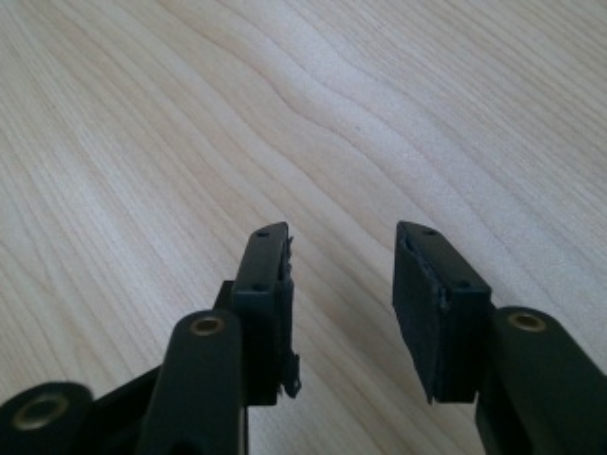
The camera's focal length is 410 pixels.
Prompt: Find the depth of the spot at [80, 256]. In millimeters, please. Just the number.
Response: 147

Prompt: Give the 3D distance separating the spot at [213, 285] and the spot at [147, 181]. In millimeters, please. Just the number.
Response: 46

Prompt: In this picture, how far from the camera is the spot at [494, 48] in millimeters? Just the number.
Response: 147

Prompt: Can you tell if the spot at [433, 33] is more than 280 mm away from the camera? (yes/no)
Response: no

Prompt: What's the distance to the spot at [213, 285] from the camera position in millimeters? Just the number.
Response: 139

